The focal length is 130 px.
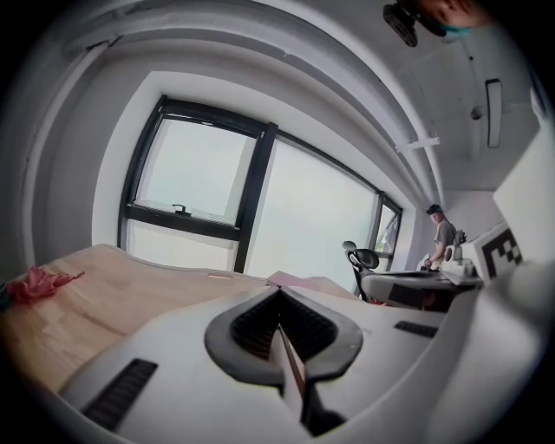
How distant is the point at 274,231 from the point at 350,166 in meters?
1.06

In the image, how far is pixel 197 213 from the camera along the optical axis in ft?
2.83

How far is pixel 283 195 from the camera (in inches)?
42.83

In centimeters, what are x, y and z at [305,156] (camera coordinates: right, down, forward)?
(26.9, -60.7, 112.9)

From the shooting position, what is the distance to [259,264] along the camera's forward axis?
107.4cm

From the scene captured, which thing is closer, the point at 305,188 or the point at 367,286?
the point at 367,286

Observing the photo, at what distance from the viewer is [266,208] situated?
1.05 metres

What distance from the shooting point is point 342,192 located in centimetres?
133.4

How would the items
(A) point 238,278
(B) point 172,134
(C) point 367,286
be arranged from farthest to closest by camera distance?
(B) point 172,134 → (A) point 238,278 → (C) point 367,286

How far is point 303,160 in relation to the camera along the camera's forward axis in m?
1.12

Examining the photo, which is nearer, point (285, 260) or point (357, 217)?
point (285, 260)

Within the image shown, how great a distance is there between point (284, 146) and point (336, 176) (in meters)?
0.63

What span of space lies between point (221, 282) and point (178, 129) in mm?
1096

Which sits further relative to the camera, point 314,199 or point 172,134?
point 314,199

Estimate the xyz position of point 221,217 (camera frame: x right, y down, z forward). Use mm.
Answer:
(-409, -33, 929)

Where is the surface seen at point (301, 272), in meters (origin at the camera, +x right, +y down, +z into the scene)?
(0.244, 0.507, 1.236)

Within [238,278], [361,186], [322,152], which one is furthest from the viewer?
[361,186]

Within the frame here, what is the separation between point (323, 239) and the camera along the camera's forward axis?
1292 mm

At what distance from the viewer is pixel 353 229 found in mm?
1451

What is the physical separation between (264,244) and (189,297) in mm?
744

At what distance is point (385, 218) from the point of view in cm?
181.3

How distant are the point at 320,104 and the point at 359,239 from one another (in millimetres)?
1534

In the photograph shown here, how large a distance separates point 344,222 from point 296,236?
0.64 m
